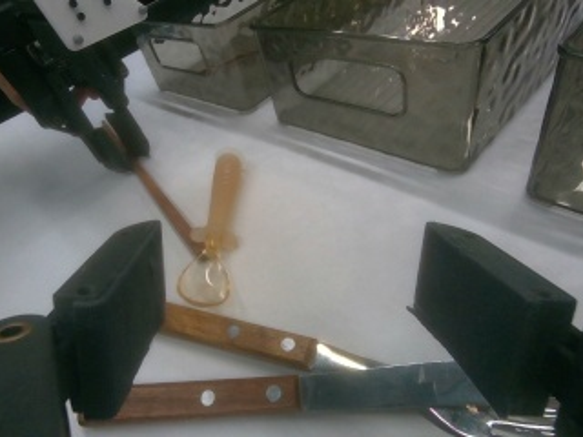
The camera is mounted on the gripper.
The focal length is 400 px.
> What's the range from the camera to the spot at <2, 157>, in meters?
approximately 0.38 m
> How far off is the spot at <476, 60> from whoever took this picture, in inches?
approximately 7 in
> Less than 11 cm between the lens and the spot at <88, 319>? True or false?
true
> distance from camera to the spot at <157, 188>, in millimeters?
approximately 288 mm
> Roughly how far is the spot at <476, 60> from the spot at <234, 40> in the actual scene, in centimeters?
approximately 18 cm
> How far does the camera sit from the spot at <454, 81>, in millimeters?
approximately 197 mm
